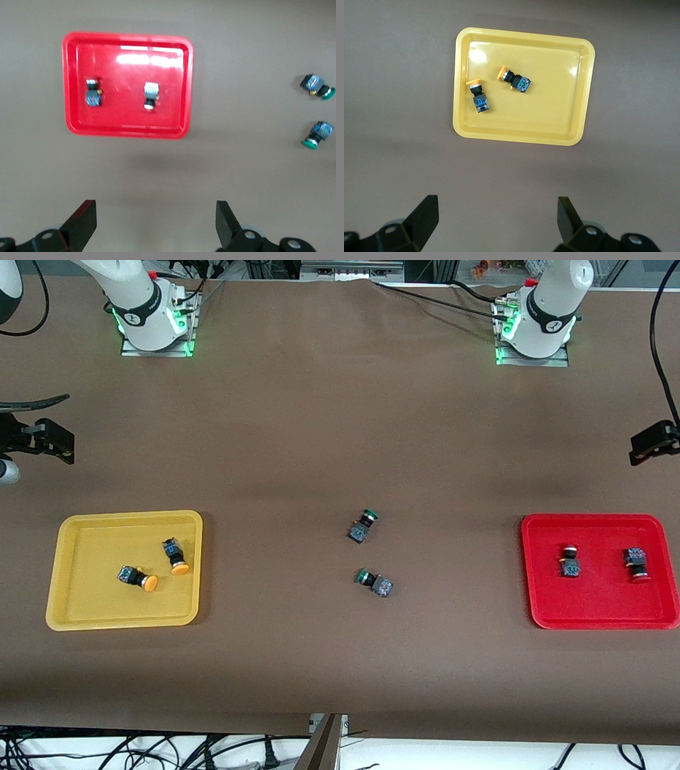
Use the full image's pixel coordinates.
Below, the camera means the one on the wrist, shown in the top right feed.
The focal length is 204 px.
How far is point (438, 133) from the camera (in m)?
0.55
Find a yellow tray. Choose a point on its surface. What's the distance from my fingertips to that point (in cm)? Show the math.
Where the fingertips would meet: pixel (500, 200), depth ~ 16.4 cm
Yellow tray: pixel (553, 105), depth ~ 53.7 cm
Forward = object depth - fingertip depth = 53.7 - 16.4 = 37.3 cm
Right of the fingertips ~ 11.7 cm
Down from the fingertips ~ -11.7 cm
Distance = sqrt(forward**2 + right**2 + down**2) = sqrt(37.3**2 + 11.7**2 + (-11.7)**2) = 40.8 cm
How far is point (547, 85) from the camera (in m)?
0.53
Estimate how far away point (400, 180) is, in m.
0.57
